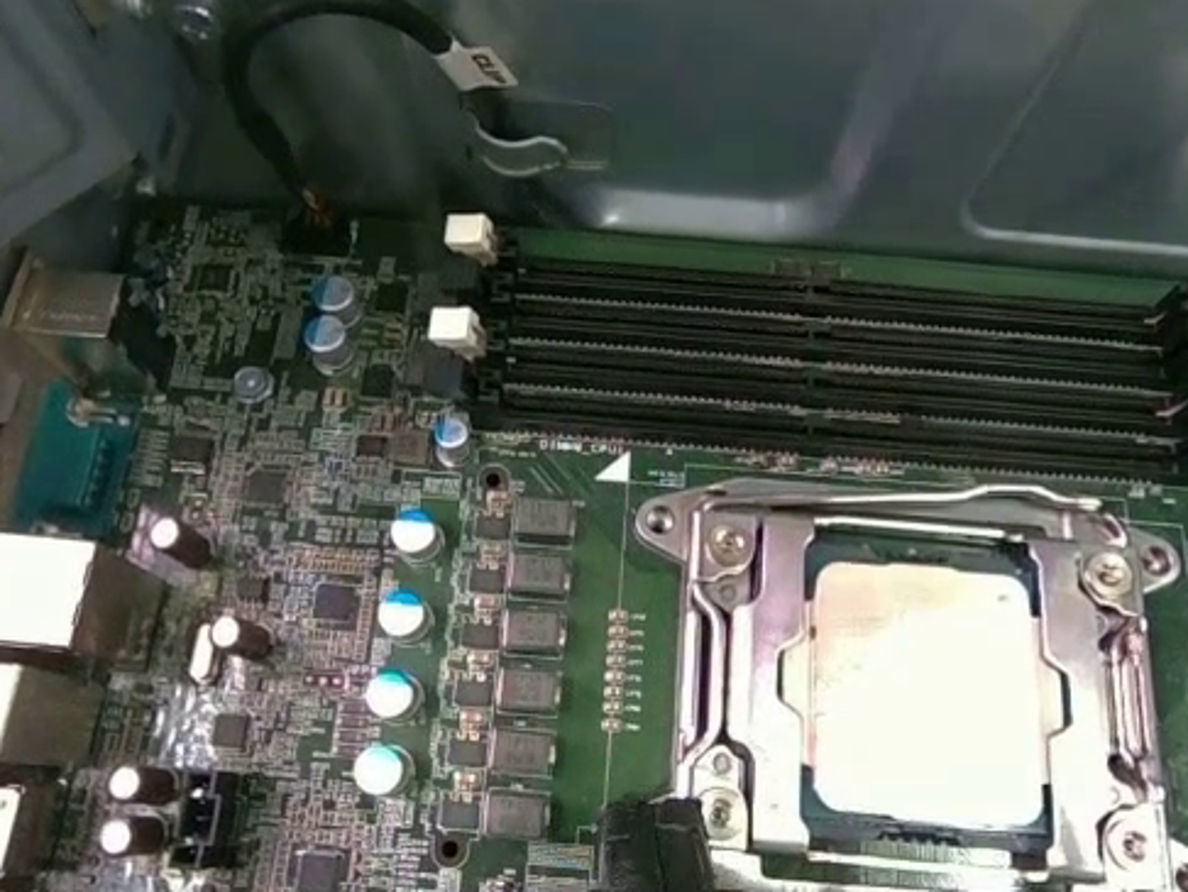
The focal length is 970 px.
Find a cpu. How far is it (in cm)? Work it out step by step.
Pixel: (915, 695)
Edges: (778, 692), (1042, 698)
Span in the image = sqrt((1042 - 778)**2 + (698 - 692)**2) = 264 px
Real span ~ 4.6 cm
Distance from the camera = focal length * real span / span in the image = 970 * 4.6 / 264 = 16.9 cm
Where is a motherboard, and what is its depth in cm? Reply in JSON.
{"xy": [306, 602], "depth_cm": 17.9}
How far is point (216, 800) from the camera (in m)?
0.158
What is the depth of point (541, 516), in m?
0.179
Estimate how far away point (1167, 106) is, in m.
0.163
